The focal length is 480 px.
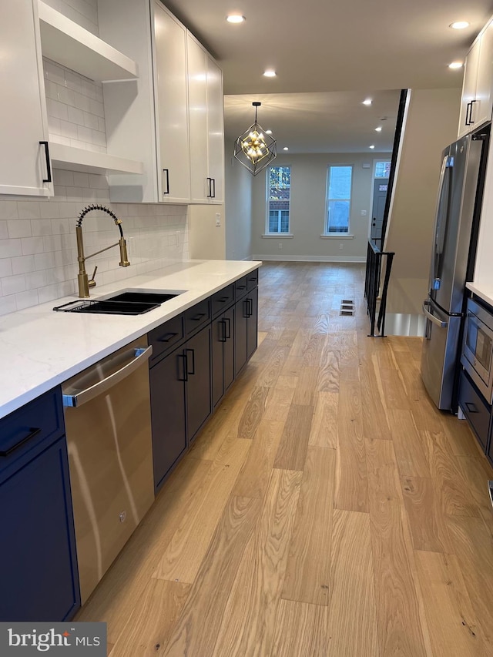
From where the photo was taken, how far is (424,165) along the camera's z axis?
5.45 meters

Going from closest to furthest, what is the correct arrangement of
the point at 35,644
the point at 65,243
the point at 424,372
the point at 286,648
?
1. the point at 35,644
2. the point at 286,648
3. the point at 65,243
4. the point at 424,372

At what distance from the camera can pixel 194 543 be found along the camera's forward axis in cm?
197

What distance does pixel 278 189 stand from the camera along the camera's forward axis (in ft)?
40.7

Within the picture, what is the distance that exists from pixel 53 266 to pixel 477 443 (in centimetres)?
249

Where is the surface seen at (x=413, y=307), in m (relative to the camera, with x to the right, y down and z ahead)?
(2.35, -0.29, 6.74)

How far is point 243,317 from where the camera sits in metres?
3.65

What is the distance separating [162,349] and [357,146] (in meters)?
9.82

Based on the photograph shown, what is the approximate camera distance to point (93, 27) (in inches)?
99.5

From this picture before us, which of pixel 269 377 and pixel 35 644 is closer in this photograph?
pixel 35 644

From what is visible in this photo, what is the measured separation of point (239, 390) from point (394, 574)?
200 cm

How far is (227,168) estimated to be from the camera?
966cm

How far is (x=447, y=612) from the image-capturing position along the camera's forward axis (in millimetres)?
1632

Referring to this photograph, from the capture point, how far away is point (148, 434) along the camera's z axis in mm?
1941

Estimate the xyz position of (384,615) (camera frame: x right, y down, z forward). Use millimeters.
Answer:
(467, 969, 1619)

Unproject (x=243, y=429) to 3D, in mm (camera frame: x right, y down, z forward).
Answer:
(-17, 636, 3018)

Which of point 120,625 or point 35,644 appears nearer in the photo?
point 35,644

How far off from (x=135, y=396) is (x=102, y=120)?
5.58 feet

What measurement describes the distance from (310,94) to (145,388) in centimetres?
511

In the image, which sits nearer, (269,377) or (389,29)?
(389,29)

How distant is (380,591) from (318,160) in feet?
37.5

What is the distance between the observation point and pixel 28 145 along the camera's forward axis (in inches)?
64.5

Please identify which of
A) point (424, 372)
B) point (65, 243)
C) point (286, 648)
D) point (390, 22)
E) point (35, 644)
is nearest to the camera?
point (35, 644)
